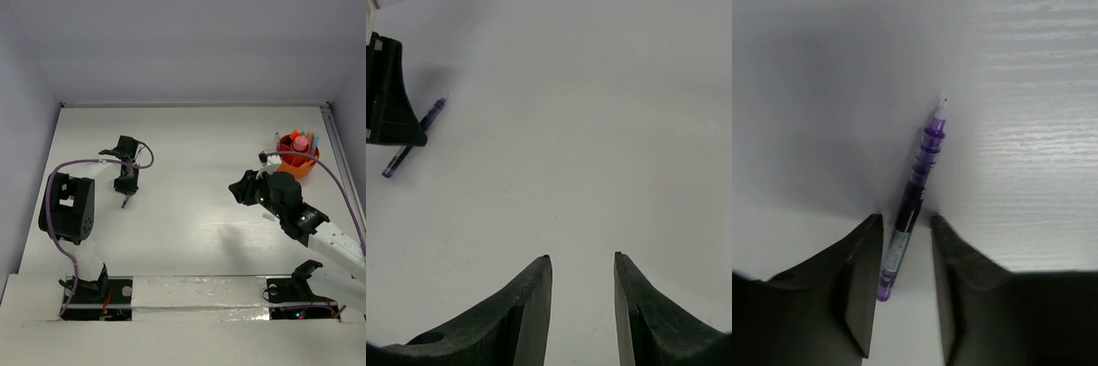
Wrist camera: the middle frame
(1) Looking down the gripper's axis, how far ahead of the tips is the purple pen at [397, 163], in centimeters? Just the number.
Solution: 25.4
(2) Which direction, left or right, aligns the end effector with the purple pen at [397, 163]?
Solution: left
